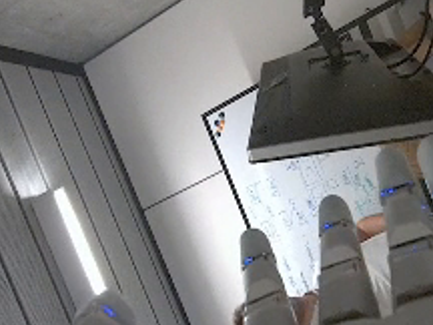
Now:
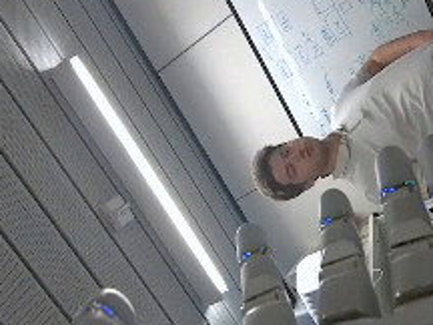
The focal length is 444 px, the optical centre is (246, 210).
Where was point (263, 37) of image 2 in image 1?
[251, 197]
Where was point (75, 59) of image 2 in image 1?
[60, 190]
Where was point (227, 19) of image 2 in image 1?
[217, 174]
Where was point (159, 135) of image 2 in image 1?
[132, 274]
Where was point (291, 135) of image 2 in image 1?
hidden
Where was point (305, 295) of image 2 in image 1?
out of view
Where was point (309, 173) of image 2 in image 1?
out of view
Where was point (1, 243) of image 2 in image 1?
out of view
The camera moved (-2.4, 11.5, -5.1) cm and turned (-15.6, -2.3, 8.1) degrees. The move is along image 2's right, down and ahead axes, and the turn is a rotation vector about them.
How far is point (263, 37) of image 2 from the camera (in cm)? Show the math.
In image 1: (251, 197)
Lens distortion: small, but non-square pixels can throw off triangulation
Depth by eye ≈ 210.1 cm
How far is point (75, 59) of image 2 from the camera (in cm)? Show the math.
In image 1: (60, 190)
Lens distortion: small, but non-square pixels can throw off triangulation
Depth by eye ≈ 184.6 cm
